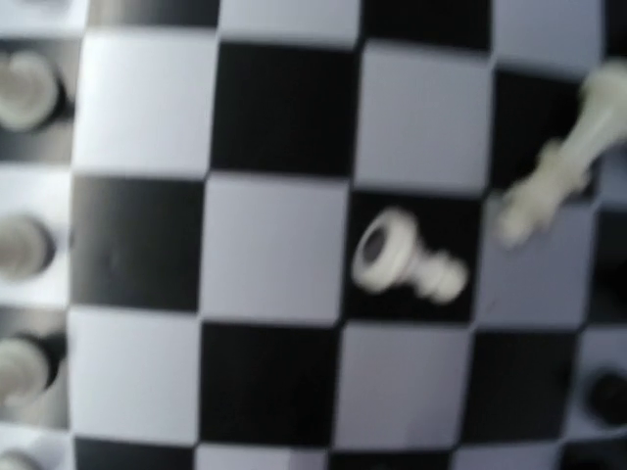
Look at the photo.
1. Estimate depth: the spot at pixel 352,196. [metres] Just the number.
0.111
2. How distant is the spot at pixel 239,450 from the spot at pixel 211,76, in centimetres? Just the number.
8.7
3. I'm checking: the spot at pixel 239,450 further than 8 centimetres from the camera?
Yes.
